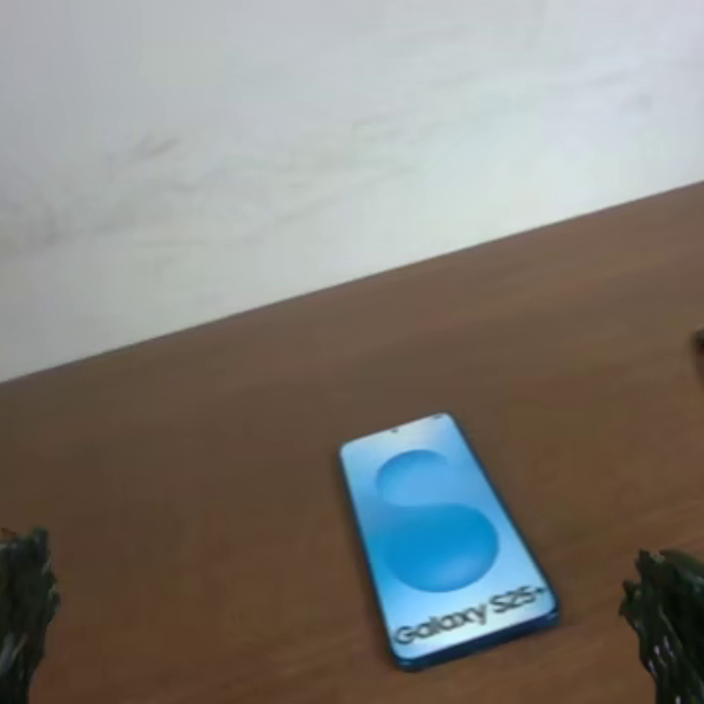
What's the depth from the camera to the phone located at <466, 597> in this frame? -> approximately 28.4 centimeters
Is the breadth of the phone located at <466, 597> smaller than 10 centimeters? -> yep
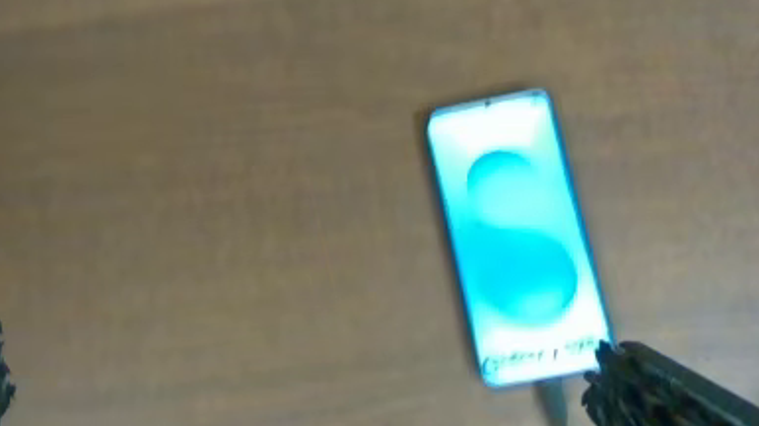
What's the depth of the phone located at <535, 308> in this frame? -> approximately 35.8 centimeters
